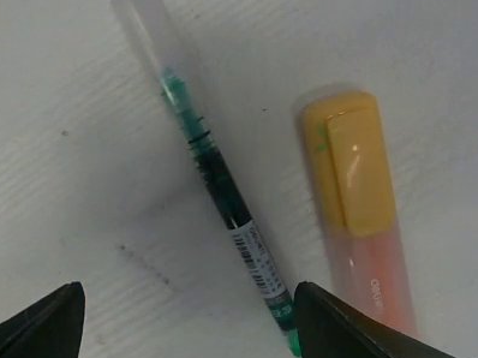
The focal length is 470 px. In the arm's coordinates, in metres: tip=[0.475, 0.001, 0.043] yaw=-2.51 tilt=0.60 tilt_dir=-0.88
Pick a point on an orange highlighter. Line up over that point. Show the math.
Orange highlighter: at (342, 124)
Going straight down, the gripper lands at: (193, 247)
Offset right in the image: about 0.048 m
Offset up in the image: about 0.045 m
Image right, in the arm's axes = (cos(yaw), sin(yaw)) = (cos(-2.51), sin(-2.51)) = (-0.807, -0.590)
Image up, in the arm's axes = (-sin(yaw), cos(yaw)) = (0.590, -0.807)
Move = offset right * image right + offset up * image up = 0.048 * (-0.807, -0.590) + 0.045 * (0.590, -0.807) = (-0.012, -0.065) m
New position = tip + move = (0.475, 0.001) + (-0.012, -0.065) = (0.463, -0.064) m
Distance to move = sqrt((-0.012)^2 + (-0.065)^2) = 0.066 m
Lined up already (within 0.02 m)? 0.066 >= 0.02, so no
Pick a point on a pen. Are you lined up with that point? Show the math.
Pen: at (139, 7)
Going straight down, the gripper lands at: (193, 247)
Offset right in the image: about -0.017 m
Offset up in the image: about 0.082 m
Image right, in the arm's axes = (cos(yaw), sin(yaw)) = (cos(-2.51), sin(-2.51)) = (-0.807, -0.590)
Image up, in the arm's axes = (-sin(yaw), cos(yaw)) = (0.590, -0.807)
Move = offset right * image right + offset up * image up = -0.017 * (-0.807, -0.590) + 0.082 * (0.590, -0.807) = (0.062, -0.056) m
New position = tip + move = (0.475, 0.001) + (0.062, -0.056) = (0.537, -0.055) m
Distance to move = sqrt(0.062^2 + (-0.056)^2) = 0.084 m
Lined up (within 0.02 m)? 0.084 >= 0.02, so no
